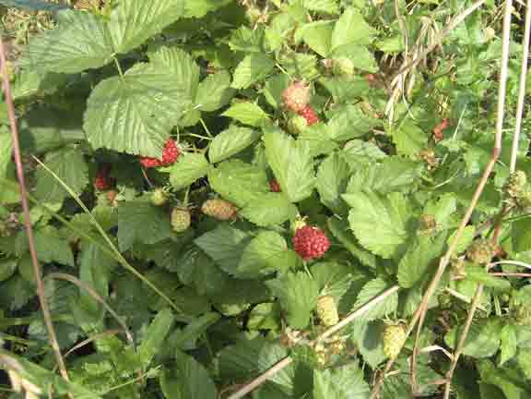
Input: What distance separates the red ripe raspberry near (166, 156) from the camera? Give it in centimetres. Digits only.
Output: 38.8
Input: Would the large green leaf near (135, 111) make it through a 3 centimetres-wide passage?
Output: No.
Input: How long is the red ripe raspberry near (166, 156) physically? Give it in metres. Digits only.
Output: 0.024
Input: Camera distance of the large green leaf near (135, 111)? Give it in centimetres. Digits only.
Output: 36.5
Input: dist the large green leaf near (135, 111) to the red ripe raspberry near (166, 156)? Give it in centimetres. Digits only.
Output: 3.6
